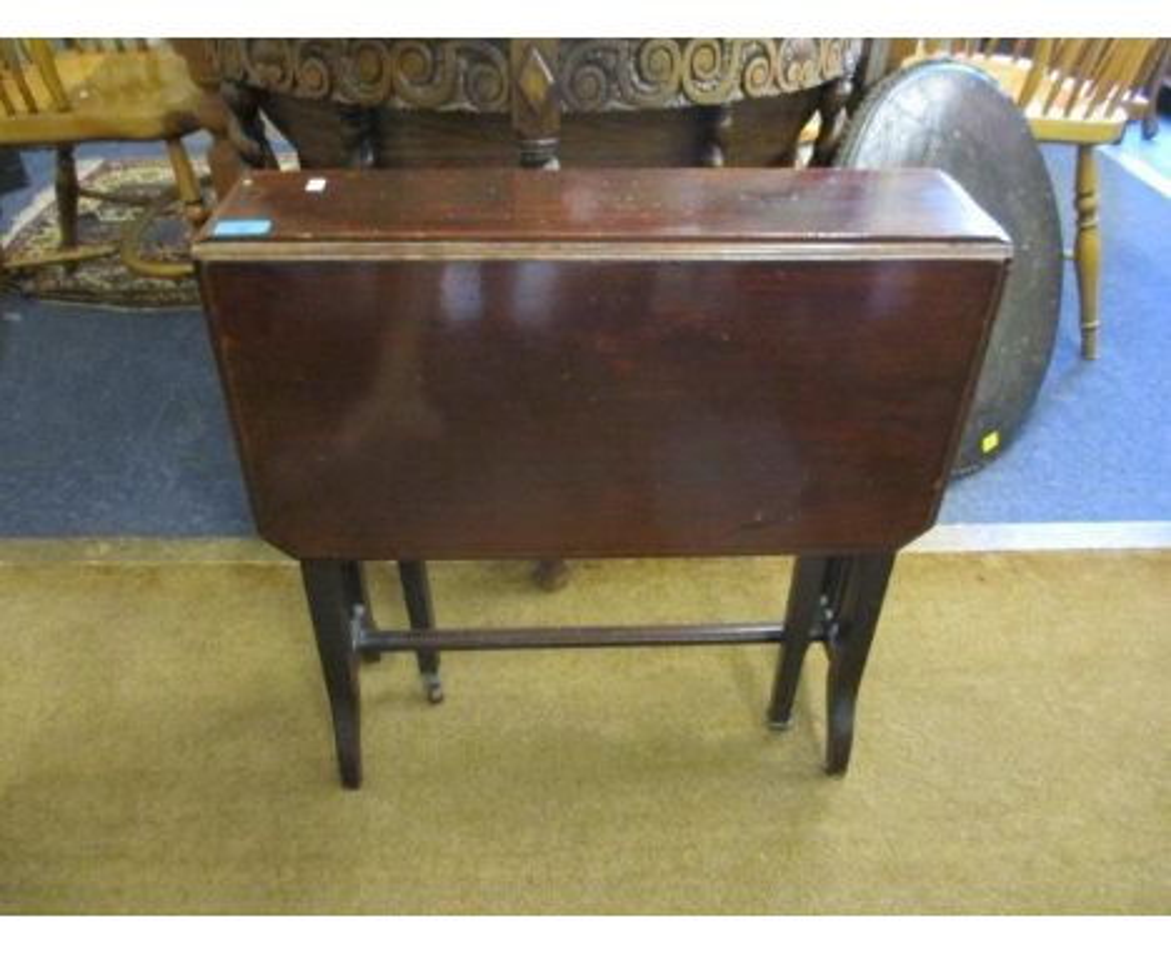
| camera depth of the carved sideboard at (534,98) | 1.3 m |
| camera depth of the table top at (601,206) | 1.1 m |
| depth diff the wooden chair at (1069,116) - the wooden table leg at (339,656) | 0.7 m |
